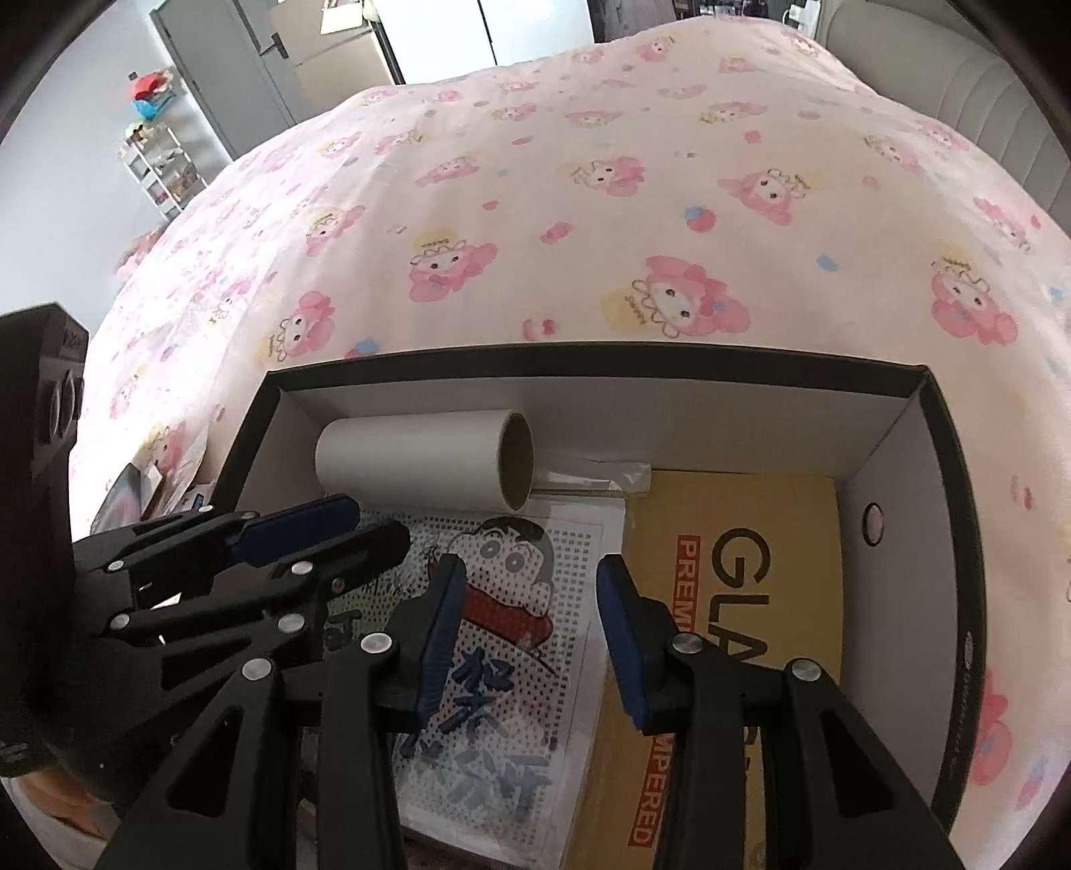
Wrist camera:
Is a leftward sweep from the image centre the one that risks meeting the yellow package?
no
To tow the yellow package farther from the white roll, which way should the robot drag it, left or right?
right
